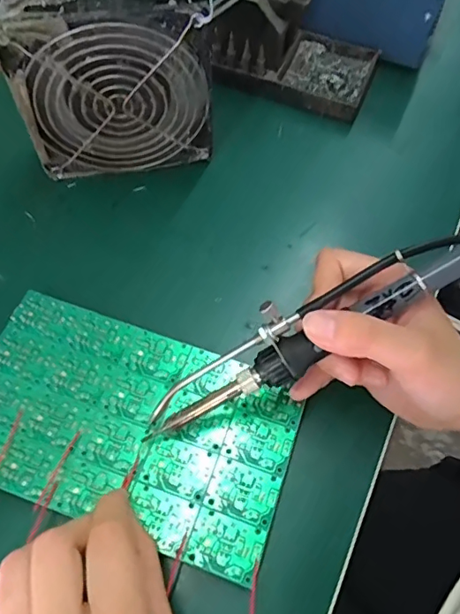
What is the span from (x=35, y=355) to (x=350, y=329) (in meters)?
0.176

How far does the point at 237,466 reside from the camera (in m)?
0.271

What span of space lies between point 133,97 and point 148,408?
18.9 centimetres

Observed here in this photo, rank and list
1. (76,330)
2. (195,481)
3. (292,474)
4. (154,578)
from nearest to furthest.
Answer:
1. (154,578)
2. (195,481)
3. (76,330)
4. (292,474)

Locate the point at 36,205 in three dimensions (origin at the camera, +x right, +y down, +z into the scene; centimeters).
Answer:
(-13.6, -7.2, 36.2)

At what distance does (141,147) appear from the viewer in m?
0.352

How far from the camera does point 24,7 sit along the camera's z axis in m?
0.273

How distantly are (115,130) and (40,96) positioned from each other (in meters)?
0.051

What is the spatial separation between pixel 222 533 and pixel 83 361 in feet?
0.384

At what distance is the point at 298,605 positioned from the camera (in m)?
0.297

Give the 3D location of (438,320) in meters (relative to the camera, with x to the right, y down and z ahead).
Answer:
(0.103, 0.006, 0.253)

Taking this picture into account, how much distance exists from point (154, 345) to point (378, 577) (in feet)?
0.846

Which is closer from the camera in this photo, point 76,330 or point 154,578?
point 154,578

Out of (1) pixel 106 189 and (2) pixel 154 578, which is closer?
(2) pixel 154 578

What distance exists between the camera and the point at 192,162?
1.233 ft

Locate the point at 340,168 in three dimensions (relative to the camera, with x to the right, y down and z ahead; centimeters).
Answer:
(9.1, -11.5, 41.8)

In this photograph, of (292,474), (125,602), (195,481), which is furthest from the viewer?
(292,474)

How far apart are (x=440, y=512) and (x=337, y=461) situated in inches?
6.40

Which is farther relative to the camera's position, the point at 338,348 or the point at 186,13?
the point at 186,13

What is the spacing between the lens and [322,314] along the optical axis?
241 millimetres

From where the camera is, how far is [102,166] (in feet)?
1.187

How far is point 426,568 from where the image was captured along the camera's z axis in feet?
1.349

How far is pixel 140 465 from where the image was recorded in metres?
0.271
